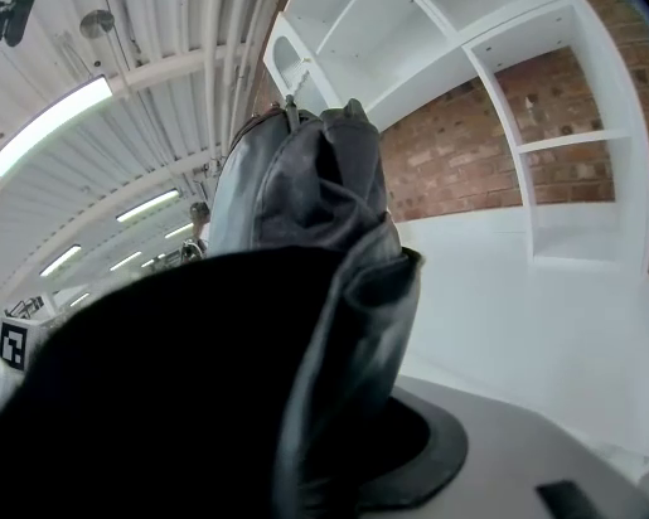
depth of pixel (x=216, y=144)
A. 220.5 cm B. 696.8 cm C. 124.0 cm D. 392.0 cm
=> A
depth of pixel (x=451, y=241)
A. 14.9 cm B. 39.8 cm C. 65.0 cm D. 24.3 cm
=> C
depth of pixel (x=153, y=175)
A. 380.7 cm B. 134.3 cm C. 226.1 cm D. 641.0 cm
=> C
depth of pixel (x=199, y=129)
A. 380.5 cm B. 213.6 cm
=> B
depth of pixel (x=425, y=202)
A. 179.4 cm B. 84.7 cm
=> B
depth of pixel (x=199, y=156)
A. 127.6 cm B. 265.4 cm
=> B
